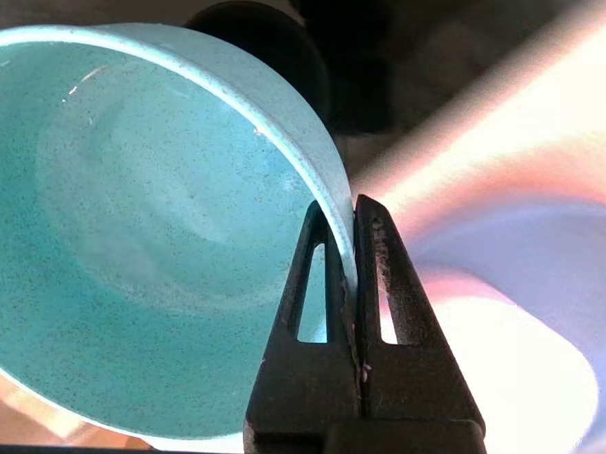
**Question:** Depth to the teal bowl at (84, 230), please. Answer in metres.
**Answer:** Close to 0.184m.

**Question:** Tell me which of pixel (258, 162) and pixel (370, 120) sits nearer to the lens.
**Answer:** Pixel (258, 162).

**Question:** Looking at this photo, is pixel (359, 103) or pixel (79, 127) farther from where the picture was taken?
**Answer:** I'd go with pixel (359, 103).

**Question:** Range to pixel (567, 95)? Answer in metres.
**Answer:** The depth is 0.209m.

